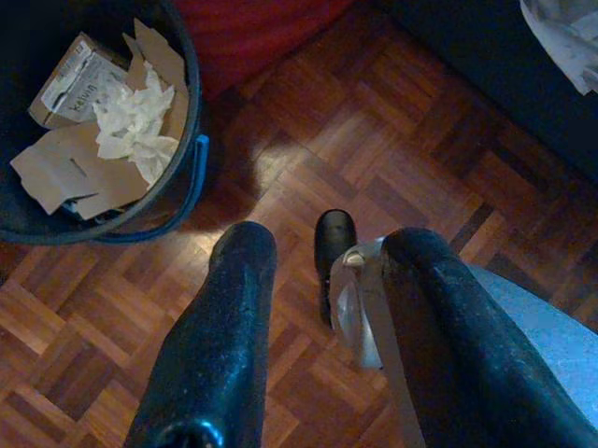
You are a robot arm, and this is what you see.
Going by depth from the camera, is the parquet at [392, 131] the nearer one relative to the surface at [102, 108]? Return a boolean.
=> false
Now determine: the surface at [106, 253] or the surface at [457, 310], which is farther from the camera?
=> the surface at [106, 253]
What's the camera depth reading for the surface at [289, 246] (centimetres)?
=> 64.2 cm
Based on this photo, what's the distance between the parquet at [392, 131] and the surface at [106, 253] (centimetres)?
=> 53.9 cm
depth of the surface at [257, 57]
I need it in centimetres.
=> 57.8 cm
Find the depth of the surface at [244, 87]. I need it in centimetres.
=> 64.1 cm
